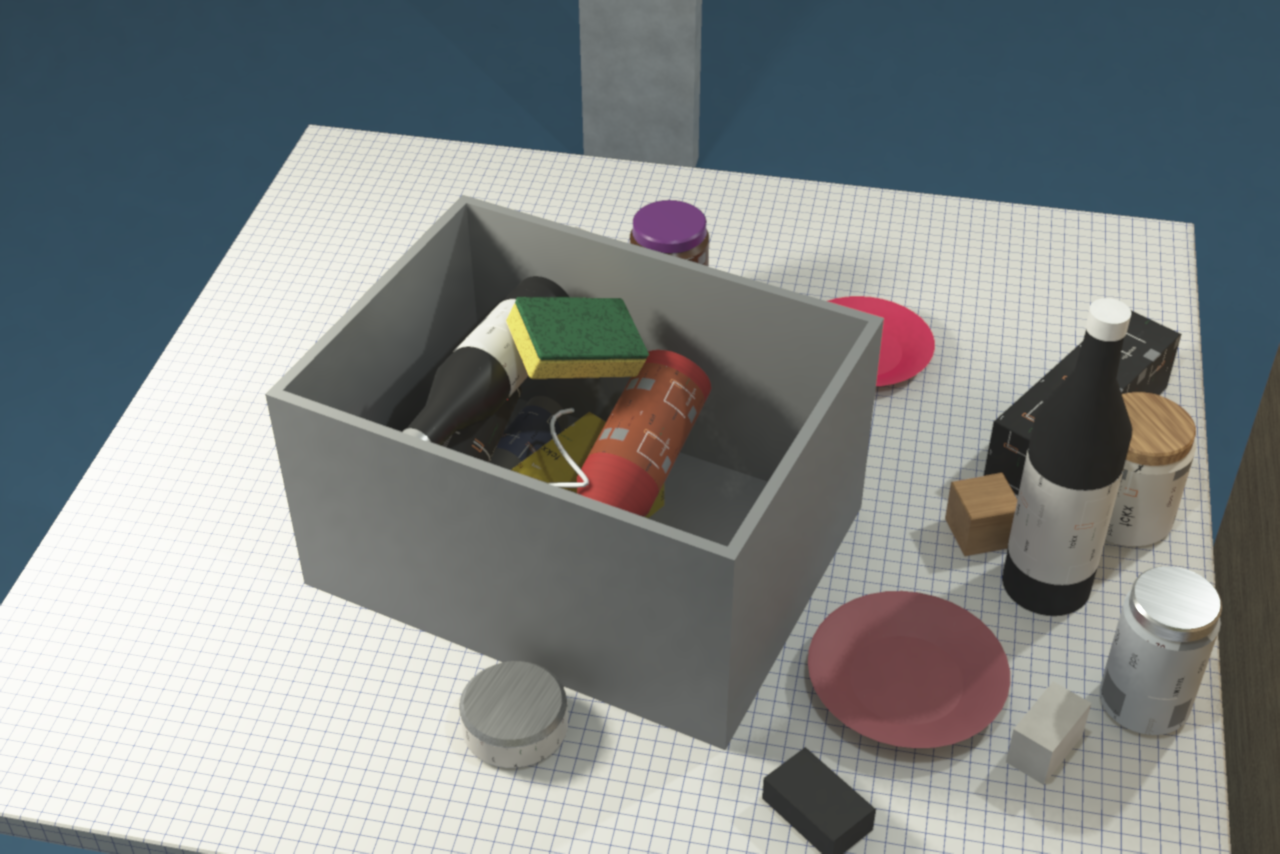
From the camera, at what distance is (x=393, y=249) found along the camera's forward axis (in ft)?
5.97

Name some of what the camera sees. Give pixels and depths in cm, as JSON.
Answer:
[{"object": "jar", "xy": [1160, 650], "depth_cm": 126.9}]

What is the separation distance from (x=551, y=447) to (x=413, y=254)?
0.683ft

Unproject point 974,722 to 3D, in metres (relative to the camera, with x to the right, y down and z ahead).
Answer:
(0.263, 0.233, 1.330)

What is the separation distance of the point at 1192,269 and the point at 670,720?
820mm

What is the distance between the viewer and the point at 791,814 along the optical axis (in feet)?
4.17

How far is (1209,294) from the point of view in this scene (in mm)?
3152

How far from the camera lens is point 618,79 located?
332.4 centimetres

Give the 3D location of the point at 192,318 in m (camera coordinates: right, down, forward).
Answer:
(-0.460, -0.111, 1.734)

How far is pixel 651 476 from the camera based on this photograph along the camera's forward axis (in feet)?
4.58

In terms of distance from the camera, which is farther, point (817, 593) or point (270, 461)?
point (270, 461)

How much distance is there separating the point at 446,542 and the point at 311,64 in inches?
105.26

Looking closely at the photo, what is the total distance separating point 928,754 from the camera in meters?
1.33

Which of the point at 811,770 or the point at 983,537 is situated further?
the point at 983,537

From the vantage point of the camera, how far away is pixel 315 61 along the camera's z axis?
3.79 meters

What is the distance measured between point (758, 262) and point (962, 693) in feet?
1.96

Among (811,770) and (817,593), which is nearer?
(811,770)

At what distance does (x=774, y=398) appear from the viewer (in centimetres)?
148.0
